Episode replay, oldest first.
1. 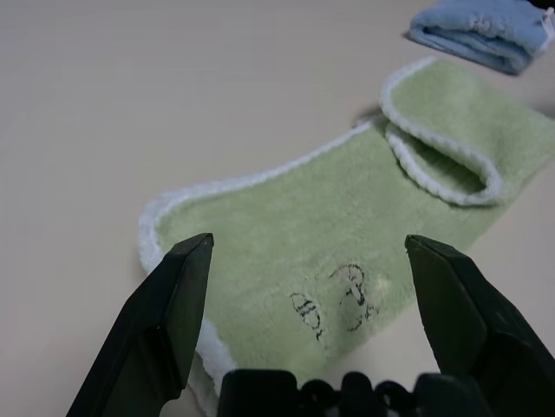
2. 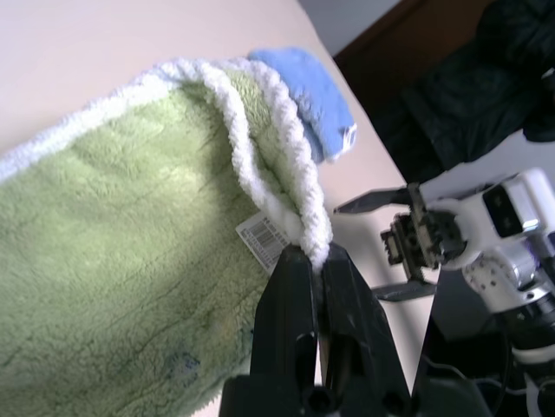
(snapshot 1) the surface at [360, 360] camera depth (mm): 181
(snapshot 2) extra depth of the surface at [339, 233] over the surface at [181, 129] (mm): 309
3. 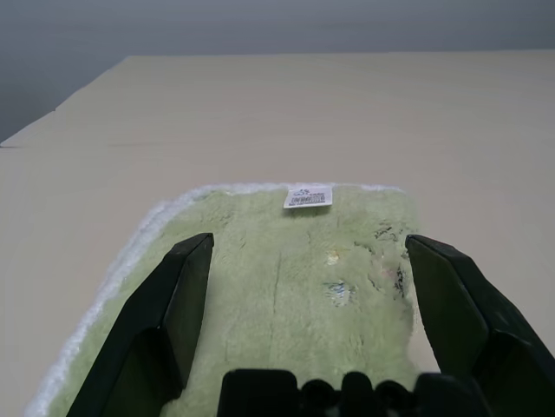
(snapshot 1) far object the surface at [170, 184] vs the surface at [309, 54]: surface at [309, 54]
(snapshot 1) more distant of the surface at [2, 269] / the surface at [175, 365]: surface at [2, 269]
